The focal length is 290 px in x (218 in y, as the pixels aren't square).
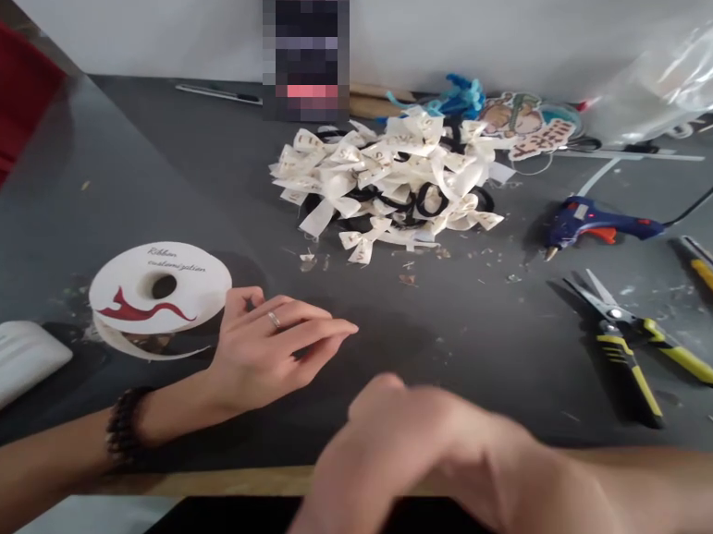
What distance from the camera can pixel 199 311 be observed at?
269 mm

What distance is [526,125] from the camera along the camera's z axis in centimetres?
38.2

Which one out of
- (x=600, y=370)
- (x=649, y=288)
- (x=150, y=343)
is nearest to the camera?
(x=150, y=343)

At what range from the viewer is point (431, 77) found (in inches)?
15.46

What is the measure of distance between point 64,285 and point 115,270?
0.232 ft

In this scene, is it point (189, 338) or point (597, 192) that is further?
point (597, 192)

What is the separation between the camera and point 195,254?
0.941 ft

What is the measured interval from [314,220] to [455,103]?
0.285 meters

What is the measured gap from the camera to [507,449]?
0.095 m

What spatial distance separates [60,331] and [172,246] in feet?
0.499

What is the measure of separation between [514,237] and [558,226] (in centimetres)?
4.7

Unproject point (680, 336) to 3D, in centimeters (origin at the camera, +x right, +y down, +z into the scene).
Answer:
(35.4, 10.0, 33.1)

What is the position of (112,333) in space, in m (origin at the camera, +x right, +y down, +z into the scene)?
(-0.227, 0.081, 0.271)

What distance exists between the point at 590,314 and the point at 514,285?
91 mm

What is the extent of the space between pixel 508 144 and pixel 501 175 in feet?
0.210

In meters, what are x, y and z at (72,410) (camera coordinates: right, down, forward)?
(-0.239, 0.159, 0.248)

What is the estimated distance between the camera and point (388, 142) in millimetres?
264

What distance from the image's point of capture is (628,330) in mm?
323

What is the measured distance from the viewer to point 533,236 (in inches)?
14.13

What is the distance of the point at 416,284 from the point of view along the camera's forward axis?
32.3 cm

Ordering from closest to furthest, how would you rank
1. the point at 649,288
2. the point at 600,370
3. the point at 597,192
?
the point at 600,370, the point at 649,288, the point at 597,192
